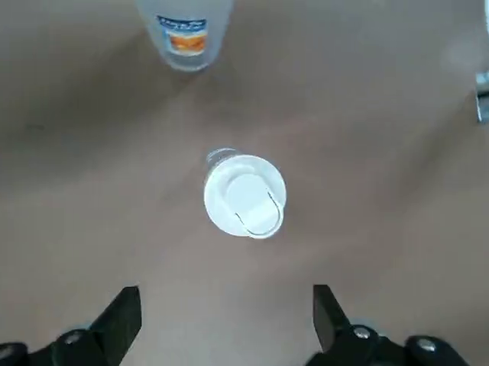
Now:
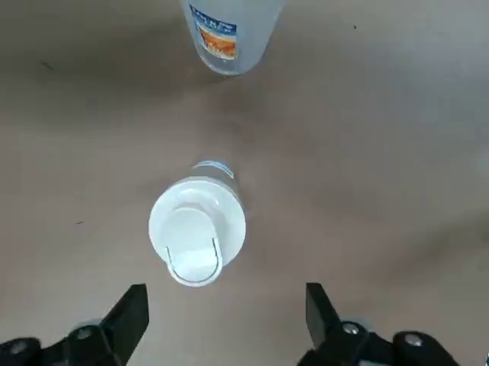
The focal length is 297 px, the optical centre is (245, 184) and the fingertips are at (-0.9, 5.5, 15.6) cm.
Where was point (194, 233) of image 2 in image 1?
[252, 193]
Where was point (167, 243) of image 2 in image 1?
[235, 210]
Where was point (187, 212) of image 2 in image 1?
[239, 179]
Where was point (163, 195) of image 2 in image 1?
[209, 181]
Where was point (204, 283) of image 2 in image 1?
[271, 232]
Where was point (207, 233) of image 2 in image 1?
[262, 189]
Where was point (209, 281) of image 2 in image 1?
[276, 230]
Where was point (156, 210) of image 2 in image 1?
[208, 194]
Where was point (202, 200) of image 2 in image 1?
[240, 171]
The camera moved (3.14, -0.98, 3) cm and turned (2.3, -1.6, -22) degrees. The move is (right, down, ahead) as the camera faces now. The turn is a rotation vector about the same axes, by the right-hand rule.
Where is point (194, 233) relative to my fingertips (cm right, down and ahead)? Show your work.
Match in image 1: (252, 193)
Lens distortion: small
With the camera's turn undone = (252, 193) rotated by (-2.3, 1.6, 22) degrees = (254, 208)
Disparity in x = 254 - 194 = 60 px
Pixels from centre = 254 - 245 = 9 px
Depth = (focal length × move right - pixels from centre × move ahead) / disparity = (297 × 3.14 - 9 × 3) / 60 = (932.58 - 27) / 60 = 905.58 / 60 = 15.1 cm
Right of the camera = (x - centre x) × depth / focal length = (194 - 245) × 15.1 / 297 = -2.6 cm
Down from the camera = (y - centre y) × depth / focal length = (233 - 184) × 15.1 / 297 = 2.5 cm
Offset = (right, down, depth) - fingertips = (-2.6, 2.5, 15.1) - (-0.9, 5.5, 15.6) = (-1.7, -3.0, -0.5) cm
Between the fingers? no
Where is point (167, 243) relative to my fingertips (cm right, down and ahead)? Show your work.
Match in image 1: (235, 210)
Lens distortion: small
With the camera's turn undone = (235, 210) rotated by (-2.3, 1.6, 22) degrees = (232, 218)
Disparity in x = 232 - 167 = 65 px
Pixels from centre = 232 - 245 = -13 px
Depth = (focal length × move right - pixels from centre × move ahead) / disparity = (297 × 3.14 - (-13) × 3) / 65 = (932.58 - (-39)) / 65 = 971.58 / 65 = 14.9 cm
Right of the camera = (x - centre x) × depth / focal length = (167 - 245) × 14.9 / 297 = -3.9 cm
Down from the camera = (y - centre y) × depth / focal length = (243 - 184) × 14.9 / 297 = 3.0 cm
Offset = (right, down, depth) - fingertips = (-3.9, 3.0, 14.9) - (-0.9, 5.5, 15.6) = (-3.0, -2.5, -0.7) cm
Between the fingers? no
